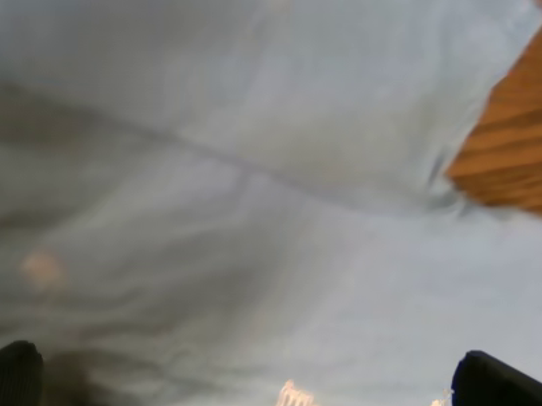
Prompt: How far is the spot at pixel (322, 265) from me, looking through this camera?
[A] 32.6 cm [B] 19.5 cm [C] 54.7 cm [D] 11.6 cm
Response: B

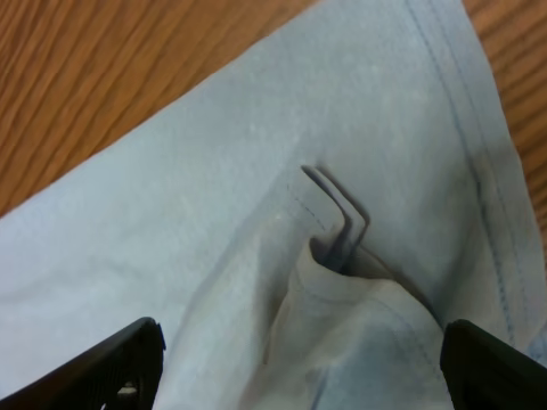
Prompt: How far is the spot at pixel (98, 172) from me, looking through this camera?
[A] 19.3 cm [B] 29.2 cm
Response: A

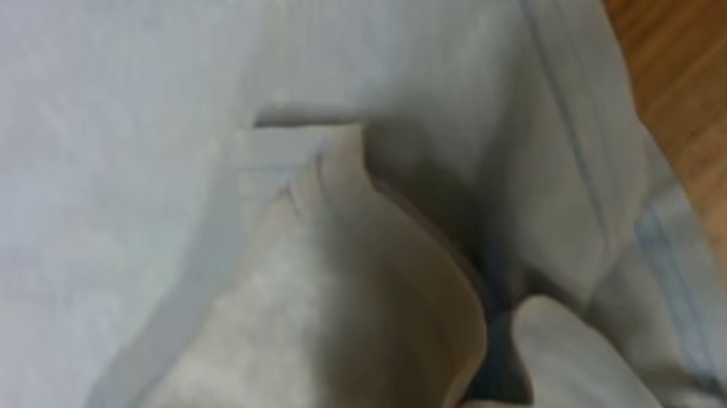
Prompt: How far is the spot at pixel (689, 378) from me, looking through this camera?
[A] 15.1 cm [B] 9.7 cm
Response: A

